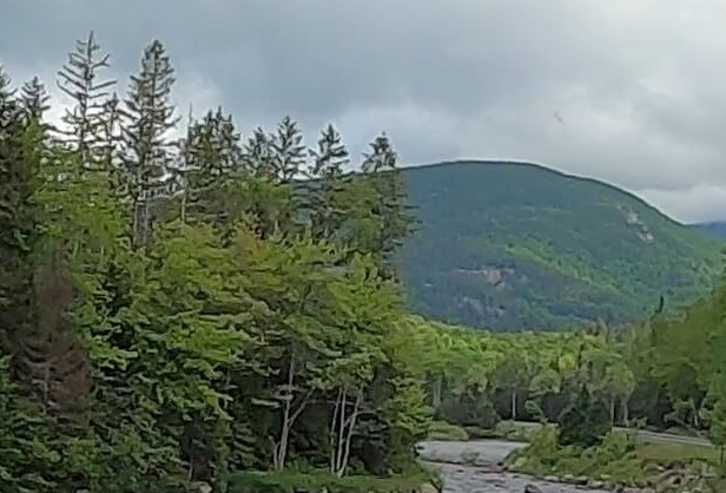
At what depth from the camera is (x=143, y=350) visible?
5957cm

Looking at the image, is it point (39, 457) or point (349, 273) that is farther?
point (349, 273)

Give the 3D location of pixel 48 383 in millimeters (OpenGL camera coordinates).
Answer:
(-11979, -5232, -56343)

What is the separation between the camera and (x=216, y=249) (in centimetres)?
6389

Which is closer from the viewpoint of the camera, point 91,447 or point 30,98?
point 91,447

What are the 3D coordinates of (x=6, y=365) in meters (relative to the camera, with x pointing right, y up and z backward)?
(-13.31, -4.42, -55.17)

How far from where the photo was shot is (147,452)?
58.2m

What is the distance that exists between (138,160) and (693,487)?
3536cm

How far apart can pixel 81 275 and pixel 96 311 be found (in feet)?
5.16

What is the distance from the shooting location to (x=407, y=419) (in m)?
68.7

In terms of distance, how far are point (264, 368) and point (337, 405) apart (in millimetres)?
4699

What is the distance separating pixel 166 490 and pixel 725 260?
24760 mm

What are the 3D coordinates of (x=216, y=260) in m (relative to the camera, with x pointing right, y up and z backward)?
(-6.35, -0.58, -63.62)

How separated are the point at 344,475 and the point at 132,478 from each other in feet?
35.9

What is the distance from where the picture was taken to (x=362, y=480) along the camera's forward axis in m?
63.8

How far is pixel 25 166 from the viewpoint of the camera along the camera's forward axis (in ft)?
179

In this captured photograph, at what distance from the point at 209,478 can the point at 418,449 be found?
1469 centimetres

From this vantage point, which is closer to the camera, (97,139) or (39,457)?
(39,457)

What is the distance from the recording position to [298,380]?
64605 mm

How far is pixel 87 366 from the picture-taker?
5748cm

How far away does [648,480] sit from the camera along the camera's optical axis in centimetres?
7253
